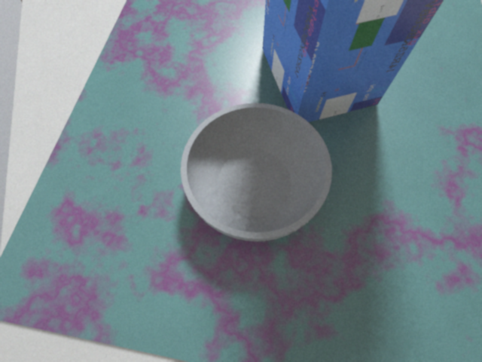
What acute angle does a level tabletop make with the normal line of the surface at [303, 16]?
0°
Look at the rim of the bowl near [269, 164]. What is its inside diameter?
0.117 metres
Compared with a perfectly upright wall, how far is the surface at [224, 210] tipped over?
57°
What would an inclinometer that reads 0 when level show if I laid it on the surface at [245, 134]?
42°
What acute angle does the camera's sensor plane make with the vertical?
66°
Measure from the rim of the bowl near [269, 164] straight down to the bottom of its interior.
0.037 metres
